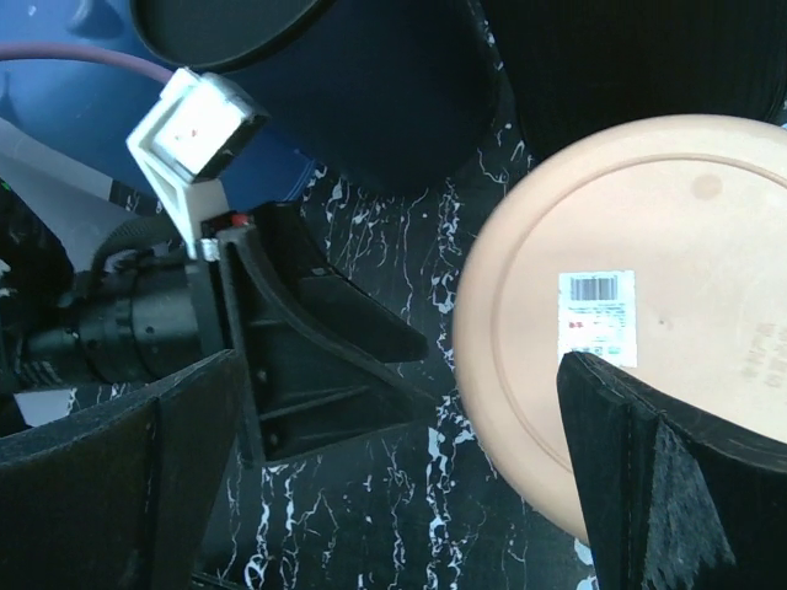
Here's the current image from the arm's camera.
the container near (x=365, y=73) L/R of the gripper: Left.
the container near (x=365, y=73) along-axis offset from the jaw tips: 304 mm.
